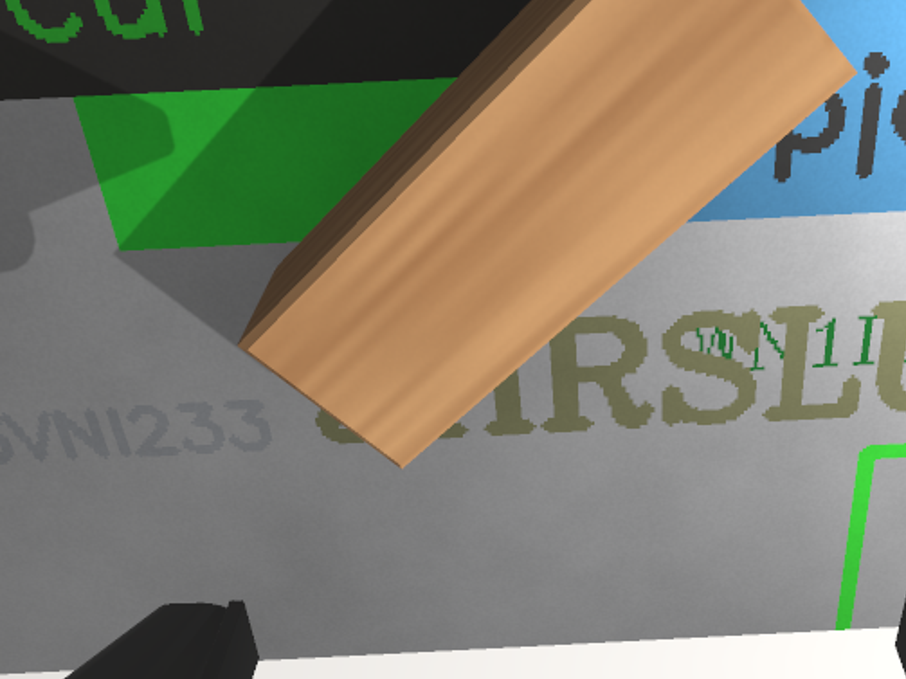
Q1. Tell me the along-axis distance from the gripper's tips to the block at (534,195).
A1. Depth-wise, along the approach, the block at (534,195) lies in front of the fingers by 2.9 inches.

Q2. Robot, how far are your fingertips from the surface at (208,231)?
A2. The separation between the fingertips and the surface at (208,231) measures 4.8 inches.

